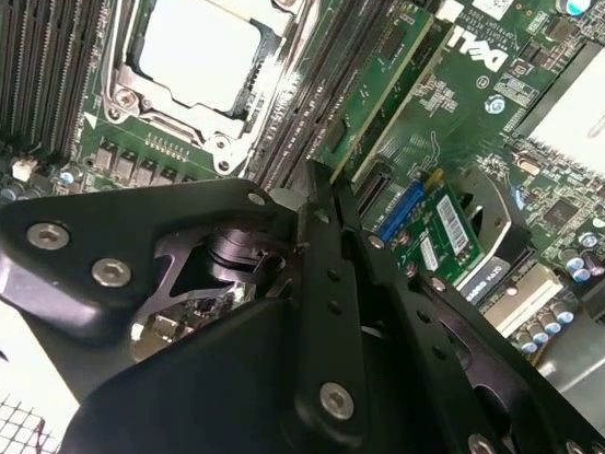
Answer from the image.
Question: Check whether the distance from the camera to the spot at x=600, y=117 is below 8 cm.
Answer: Nope.

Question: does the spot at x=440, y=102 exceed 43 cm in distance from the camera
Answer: Nope.

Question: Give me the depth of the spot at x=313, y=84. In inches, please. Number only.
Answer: 7.2

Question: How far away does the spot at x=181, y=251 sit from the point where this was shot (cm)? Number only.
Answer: 9.8

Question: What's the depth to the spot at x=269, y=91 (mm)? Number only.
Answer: 184

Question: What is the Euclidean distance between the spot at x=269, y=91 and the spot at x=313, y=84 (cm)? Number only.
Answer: 1.9

